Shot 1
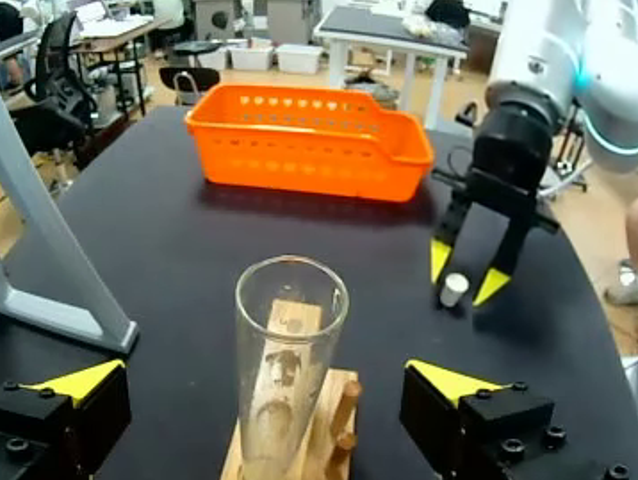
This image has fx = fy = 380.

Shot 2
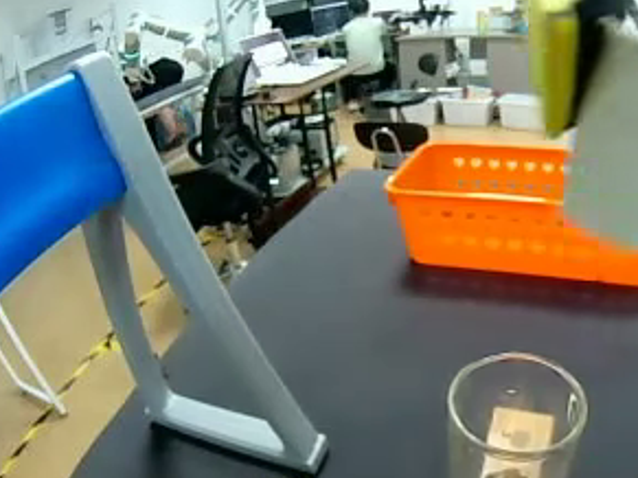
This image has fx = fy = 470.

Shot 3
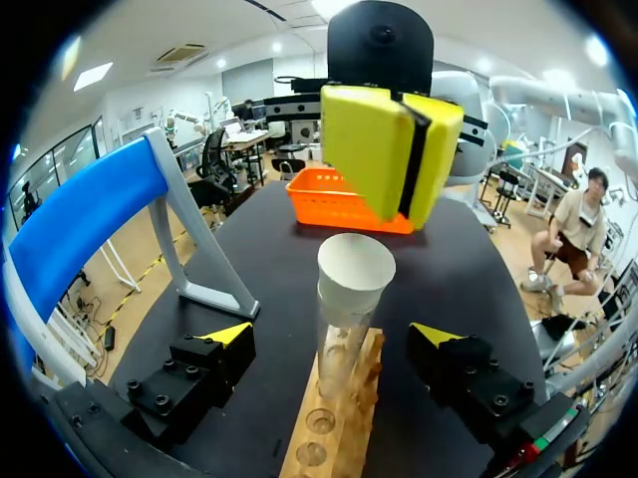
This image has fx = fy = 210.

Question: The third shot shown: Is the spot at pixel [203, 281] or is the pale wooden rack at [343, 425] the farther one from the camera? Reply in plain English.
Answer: As for the spot at pixel [203, 281] and the pale wooden rack at [343, 425], the farther away is the spot at pixel [203, 281].

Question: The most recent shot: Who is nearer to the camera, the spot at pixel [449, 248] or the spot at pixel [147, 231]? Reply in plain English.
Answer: Between the spot at pixel [449, 248] and the spot at pixel [147, 231], the one more in the foreground is the spot at pixel [449, 248].

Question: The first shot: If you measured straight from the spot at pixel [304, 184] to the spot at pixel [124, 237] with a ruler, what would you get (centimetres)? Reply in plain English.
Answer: The distance from the spot at pixel [304, 184] to the spot at pixel [124, 237] is 21.9 cm.

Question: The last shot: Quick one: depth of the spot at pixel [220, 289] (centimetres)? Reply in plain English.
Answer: The image puts the spot at pixel [220, 289] at a depth of 32.5 cm.

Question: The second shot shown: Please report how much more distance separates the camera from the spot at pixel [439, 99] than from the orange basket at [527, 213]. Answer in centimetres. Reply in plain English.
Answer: Depth-wise, the spot at pixel [439, 99] exceeds the orange basket at [527, 213] by 312.9 cm.

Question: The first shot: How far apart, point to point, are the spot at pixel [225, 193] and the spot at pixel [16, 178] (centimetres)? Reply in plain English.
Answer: The estimated distance from the spot at pixel [16, 178] to the spot at pixel [225, 193] is 28.6 cm.

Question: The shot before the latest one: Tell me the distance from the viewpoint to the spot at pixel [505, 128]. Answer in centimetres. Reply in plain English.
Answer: The range from the camera to the spot at pixel [505, 128] is 335.2 cm.

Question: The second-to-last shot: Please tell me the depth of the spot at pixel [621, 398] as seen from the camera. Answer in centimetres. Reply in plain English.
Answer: The range from the camera to the spot at pixel [621, 398] is 26.6 cm.

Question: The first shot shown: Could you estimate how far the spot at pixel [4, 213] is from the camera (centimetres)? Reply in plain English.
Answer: The distance between the lens and the spot at pixel [4, 213] is 151.3 cm.

